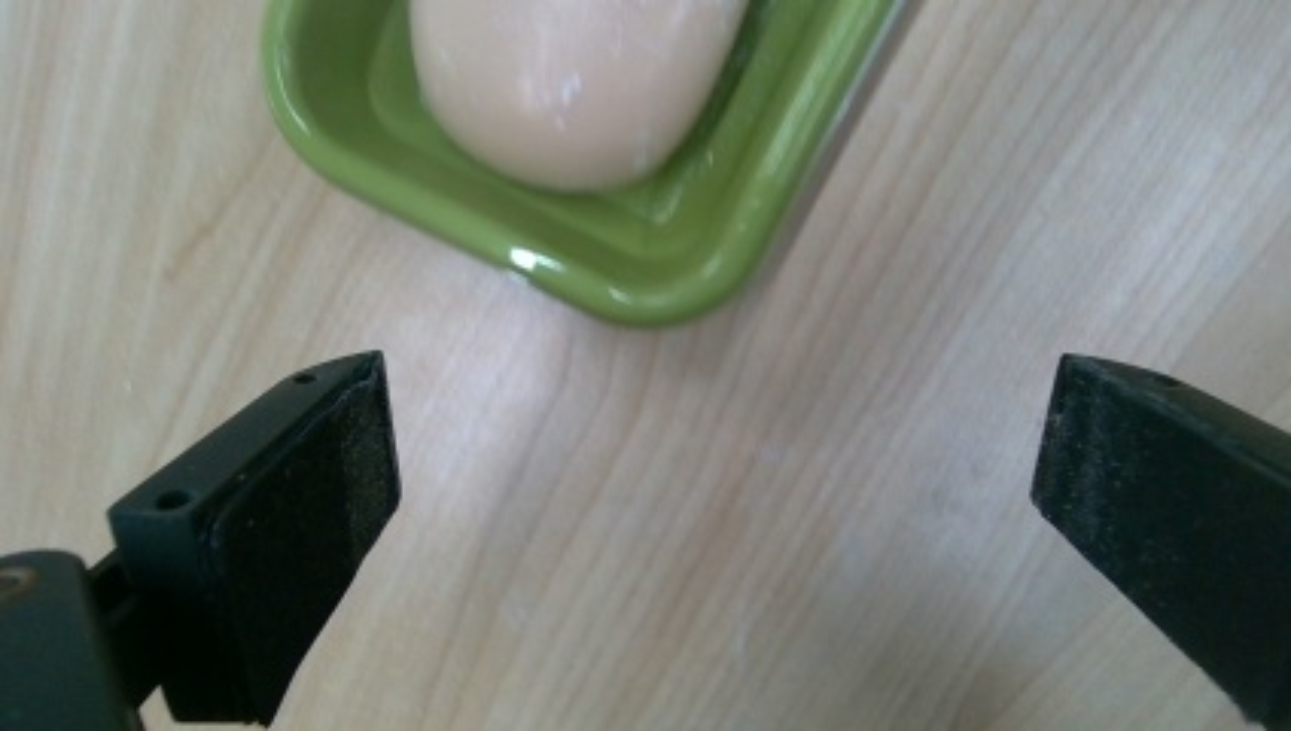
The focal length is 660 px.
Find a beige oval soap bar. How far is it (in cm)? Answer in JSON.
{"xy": [567, 83], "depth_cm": 10.3}
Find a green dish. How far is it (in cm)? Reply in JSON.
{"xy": [643, 251], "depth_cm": 12.4}
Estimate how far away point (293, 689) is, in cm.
19.0
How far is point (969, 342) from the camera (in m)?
0.144
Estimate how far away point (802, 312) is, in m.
0.147
